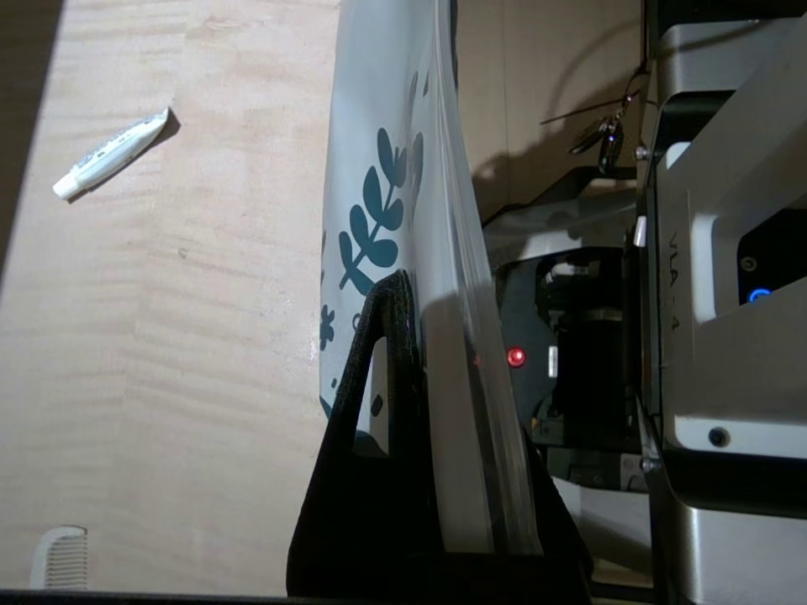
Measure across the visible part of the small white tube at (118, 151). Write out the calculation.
True span ≈ 7.2 cm
Opposite edges: (57, 194), (172, 114)
Apparent span = sqrt((172 - 57)^2 + (194 - 114)^2) = 140 px
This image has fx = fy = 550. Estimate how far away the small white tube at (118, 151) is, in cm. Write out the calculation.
Depth = focal length * true span / apparent span = 550 * 7.2 / 140 = 28.3 cm
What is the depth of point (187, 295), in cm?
27.0
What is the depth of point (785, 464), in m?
0.313
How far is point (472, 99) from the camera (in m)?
1.098
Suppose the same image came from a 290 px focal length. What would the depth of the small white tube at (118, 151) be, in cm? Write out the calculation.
Depth = focal length * true span / apparent span = 290 * 7.2 / 140 = 14.9 cm
